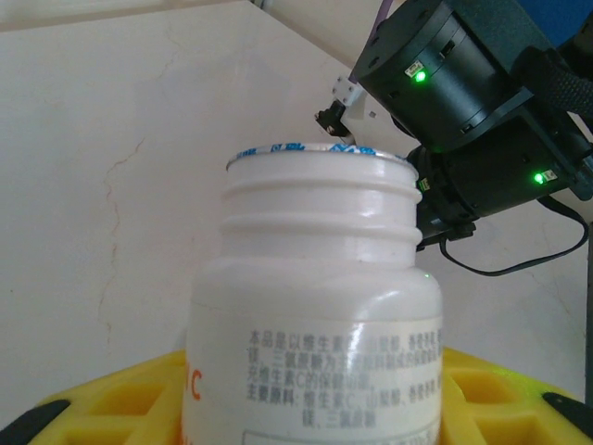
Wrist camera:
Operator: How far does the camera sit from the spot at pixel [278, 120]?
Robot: ~466 millimeters
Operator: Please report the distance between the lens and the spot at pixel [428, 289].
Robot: ~61 millimeters
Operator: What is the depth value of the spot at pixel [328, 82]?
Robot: ~576 millimeters
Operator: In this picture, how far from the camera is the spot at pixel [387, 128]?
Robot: ~544 millimeters
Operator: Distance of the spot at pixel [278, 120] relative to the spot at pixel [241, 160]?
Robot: ~419 millimeters
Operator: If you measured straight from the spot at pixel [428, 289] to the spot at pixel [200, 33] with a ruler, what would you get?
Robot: ~590 millimeters
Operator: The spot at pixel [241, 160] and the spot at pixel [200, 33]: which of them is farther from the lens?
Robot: the spot at pixel [200, 33]
